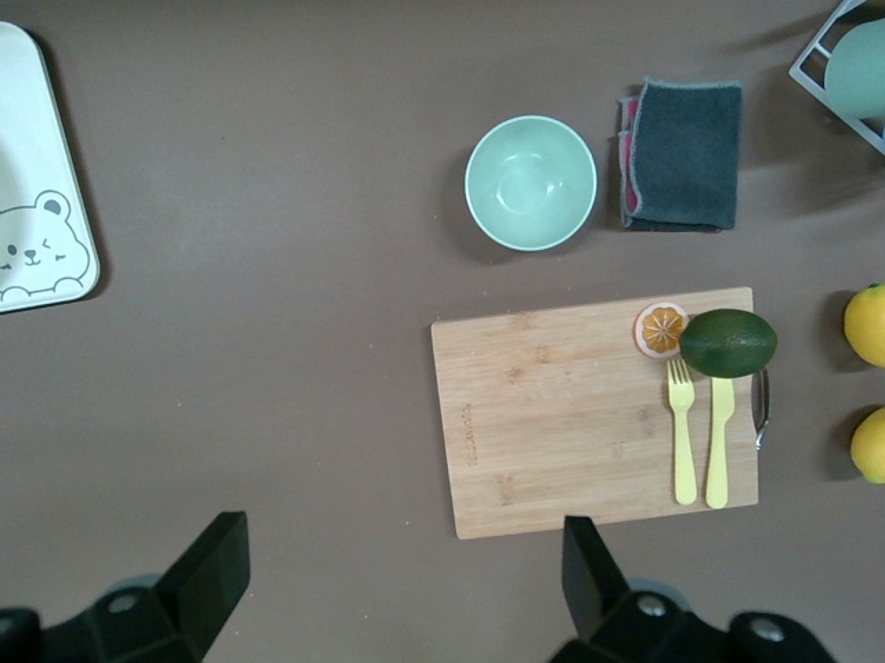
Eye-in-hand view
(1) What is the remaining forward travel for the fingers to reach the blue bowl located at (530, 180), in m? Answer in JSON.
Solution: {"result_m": 0.377}
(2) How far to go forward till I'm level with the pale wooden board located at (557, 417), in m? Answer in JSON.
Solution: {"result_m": 0.384}
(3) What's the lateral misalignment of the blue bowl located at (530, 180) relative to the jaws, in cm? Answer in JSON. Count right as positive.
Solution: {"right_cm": 9.6}
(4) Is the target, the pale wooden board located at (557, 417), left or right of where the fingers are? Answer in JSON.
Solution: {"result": "right"}
